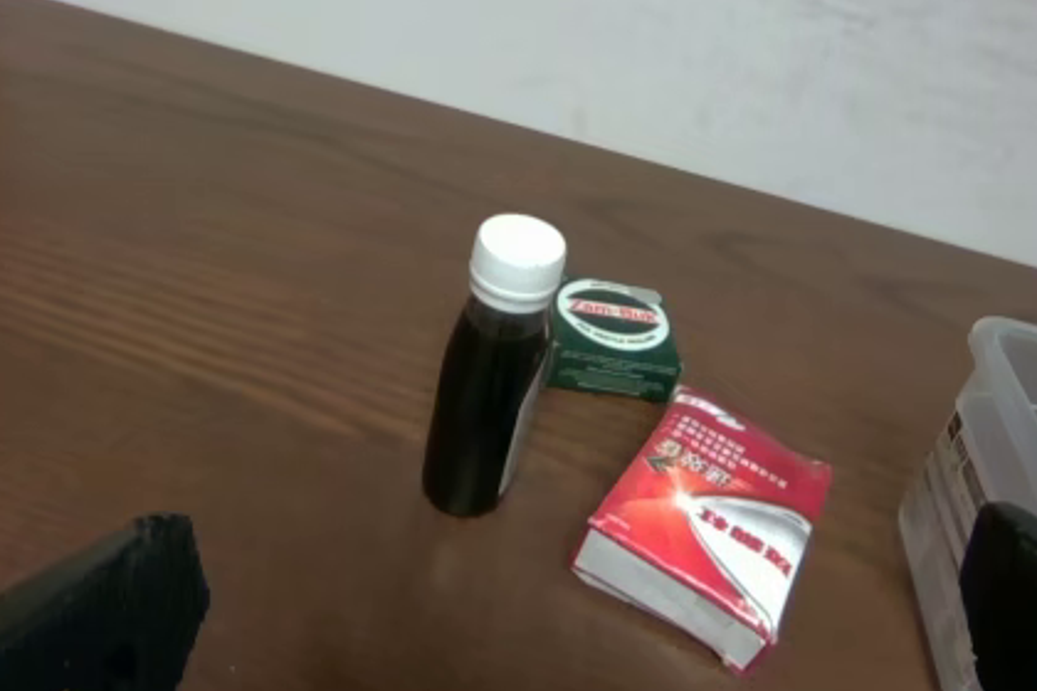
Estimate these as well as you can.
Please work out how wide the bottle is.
about 0.034m
